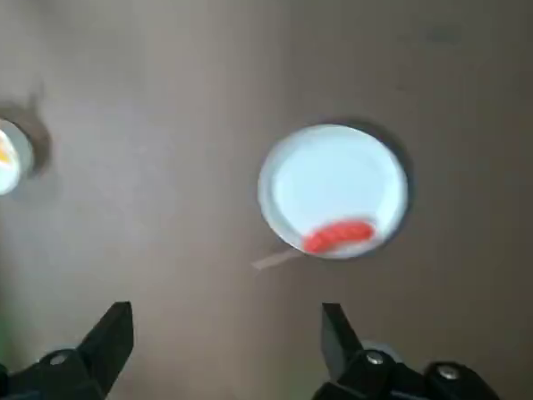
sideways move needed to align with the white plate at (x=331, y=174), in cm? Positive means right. +11.8
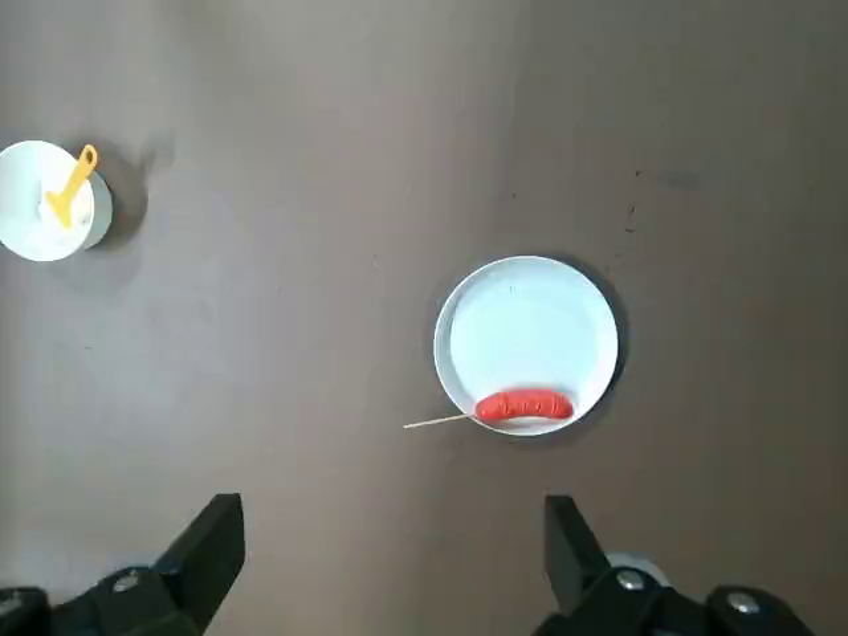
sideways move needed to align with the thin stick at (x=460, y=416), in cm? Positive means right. +4.4
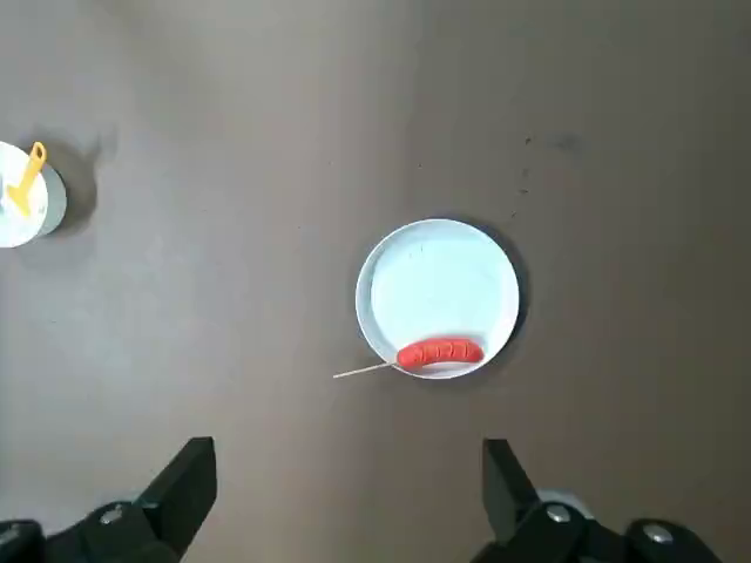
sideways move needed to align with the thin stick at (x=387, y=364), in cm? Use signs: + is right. +2.0
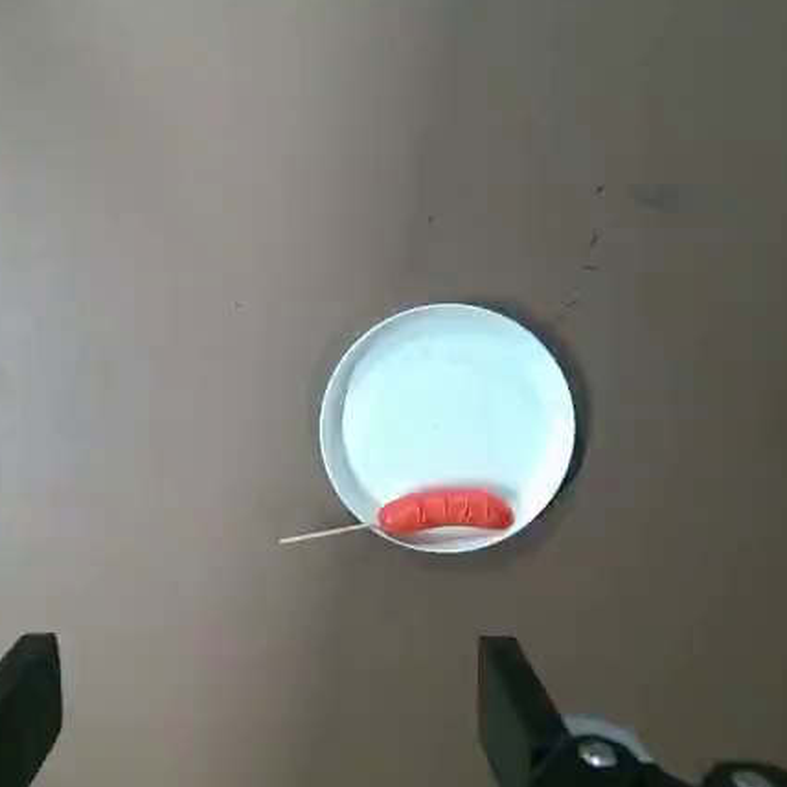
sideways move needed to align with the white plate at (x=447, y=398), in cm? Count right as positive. +10.7
